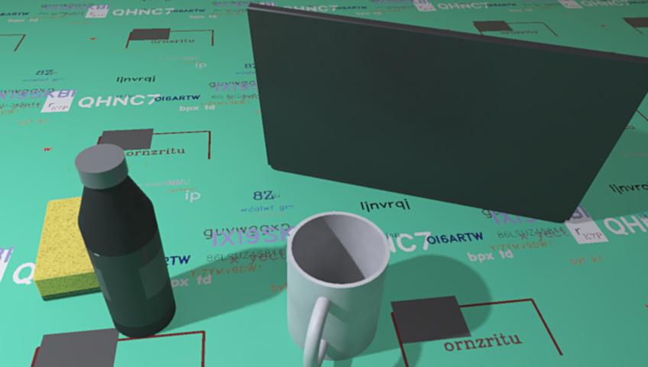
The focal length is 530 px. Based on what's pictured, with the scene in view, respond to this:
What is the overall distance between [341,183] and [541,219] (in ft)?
0.682

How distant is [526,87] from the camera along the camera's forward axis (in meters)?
0.425

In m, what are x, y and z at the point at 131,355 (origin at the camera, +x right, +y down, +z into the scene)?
(-0.148, 0.132, 0.410)

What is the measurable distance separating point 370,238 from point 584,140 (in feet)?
0.671

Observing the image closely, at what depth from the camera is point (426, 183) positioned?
542 millimetres

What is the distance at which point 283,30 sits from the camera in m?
0.440

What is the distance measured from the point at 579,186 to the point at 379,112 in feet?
0.651

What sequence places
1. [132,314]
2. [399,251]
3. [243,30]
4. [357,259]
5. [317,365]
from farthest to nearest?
[243,30]
[399,251]
[357,259]
[132,314]
[317,365]

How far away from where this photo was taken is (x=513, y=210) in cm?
54.3

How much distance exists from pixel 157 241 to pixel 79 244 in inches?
4.54

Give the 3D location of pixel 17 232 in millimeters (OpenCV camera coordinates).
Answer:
(-289, 46, 503)

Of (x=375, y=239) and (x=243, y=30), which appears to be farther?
(x=243, y=30)

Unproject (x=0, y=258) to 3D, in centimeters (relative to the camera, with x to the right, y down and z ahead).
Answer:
(-28.9, 6.7, 47.8)

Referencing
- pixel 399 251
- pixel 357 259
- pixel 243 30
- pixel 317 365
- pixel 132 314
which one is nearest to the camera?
pixel 317 365

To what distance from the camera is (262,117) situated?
0.526 meters

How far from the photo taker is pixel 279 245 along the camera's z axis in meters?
0.503

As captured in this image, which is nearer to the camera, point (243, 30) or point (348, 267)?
point (348, 267)

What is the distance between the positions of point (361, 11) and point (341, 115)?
498 mm

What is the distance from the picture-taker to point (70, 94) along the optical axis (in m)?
0.690

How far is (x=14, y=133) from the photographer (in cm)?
62.1

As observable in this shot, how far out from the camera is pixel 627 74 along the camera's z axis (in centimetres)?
39.5

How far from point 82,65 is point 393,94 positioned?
0.499 meters
